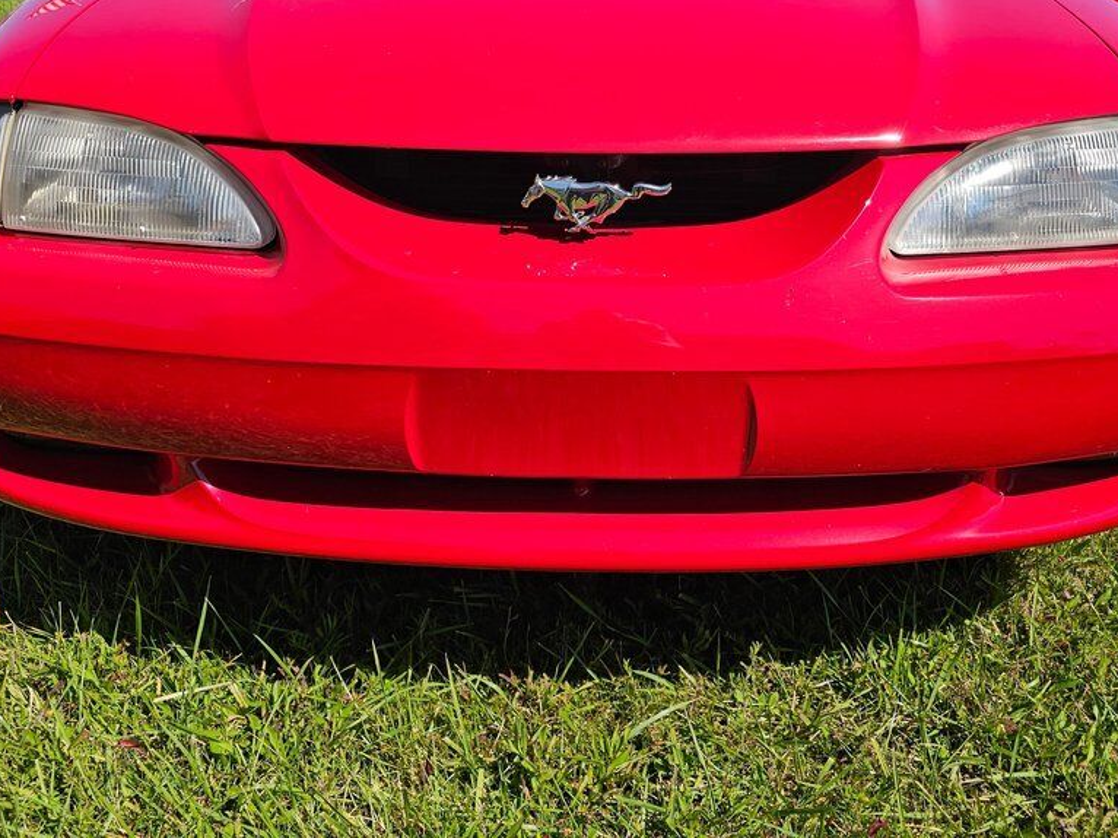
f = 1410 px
* **3D dist the car hood at pixel (577, 27) to the front bumper at pixel (584, 380):** 1.5 ft.
* **depth at the front bumper at pixel (584, 380):** 5.5 ft.
* **the chrome horse badge at pixel (587, 200) distance from viewpoint:** 5.6 ft.
* **Euclidean the clear headlight lens at pixel (89, 178)–the red ford mustang convertible at pixel (584, 206):** 2.1 ft.
